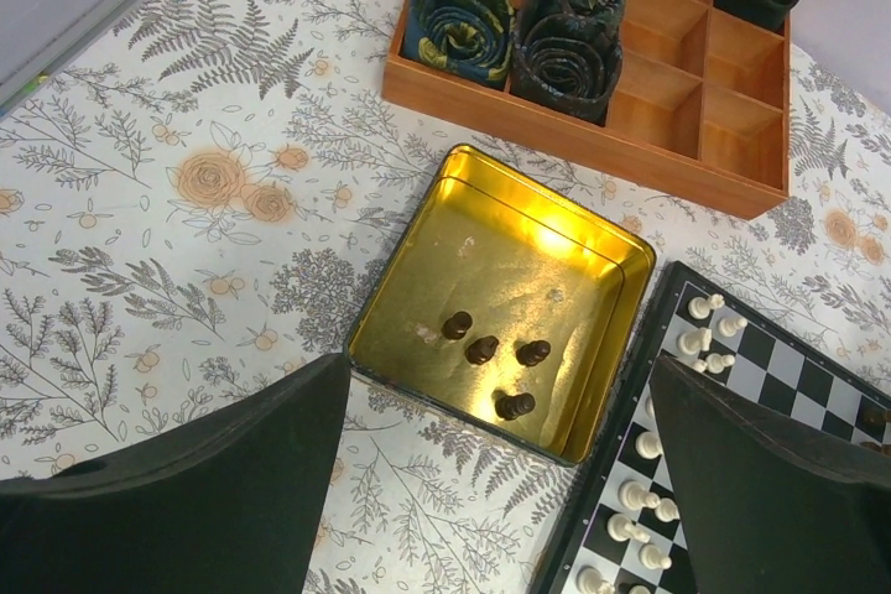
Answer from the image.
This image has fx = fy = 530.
The gold tin is roughly 17.8 centimetres across.
The camera sees the gold tin at a depth of 38.5 centimetres.
